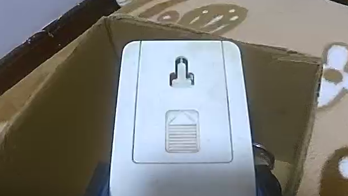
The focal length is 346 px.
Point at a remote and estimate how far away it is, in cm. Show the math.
Pixel: (183, 183)
Endpoints: (108, 184), (255, 184)
Size in pixels = 255 − 108 = 147 px
Actual size ≈ 4.8 cm
Depth = focal length × actual size / size in pixels = 346 × 4.8 / 147 = 11.3 cm
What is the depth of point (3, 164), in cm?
16.6
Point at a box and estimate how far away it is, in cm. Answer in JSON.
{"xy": [49, 139], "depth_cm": 19.5}
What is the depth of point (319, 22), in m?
0.369
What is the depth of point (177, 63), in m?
0.133
